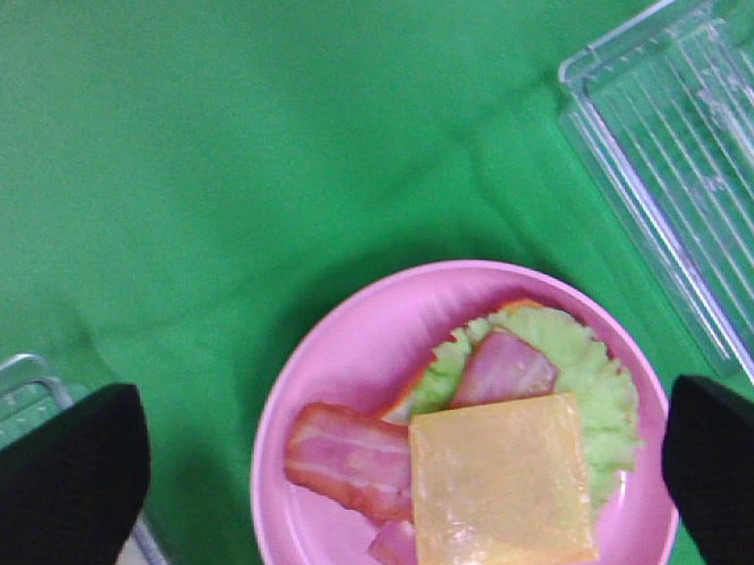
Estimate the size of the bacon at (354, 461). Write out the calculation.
True size ≈ 6.2 cm
Edges: (288, 439), (409, 480)
Size in pixels = √((409 − 288)² + (480 − 439)²) = 128 px
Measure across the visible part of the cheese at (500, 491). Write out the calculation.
True size ≈ 8.7 cm
Edges: (413, 503), (586, 480)
Size in pixels = √((586 − 413)² + (503 − 480)²) = 175 px
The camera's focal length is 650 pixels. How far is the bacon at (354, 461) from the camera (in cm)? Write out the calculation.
Depth = focal length × true size / size in pixels = 650 × 6.2 / 128 = 31.5 cm
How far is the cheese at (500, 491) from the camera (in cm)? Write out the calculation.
Depth = focal length × true size / size in pixels = 650 × 8.7 / 175 = 32.3 cm
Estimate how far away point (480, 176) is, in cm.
35.2
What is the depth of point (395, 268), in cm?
34.3
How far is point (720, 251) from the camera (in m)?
0.37
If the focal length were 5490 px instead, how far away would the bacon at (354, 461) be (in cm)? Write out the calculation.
Depth = focal length × true size / size in pixels = 5490 × 6.2 / 128 = 265.9 cm
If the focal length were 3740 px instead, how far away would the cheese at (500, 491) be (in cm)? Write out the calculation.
Depth = focal length × true size / size in pixels = 3740 × 8.7 / 175 = 185.9 cm
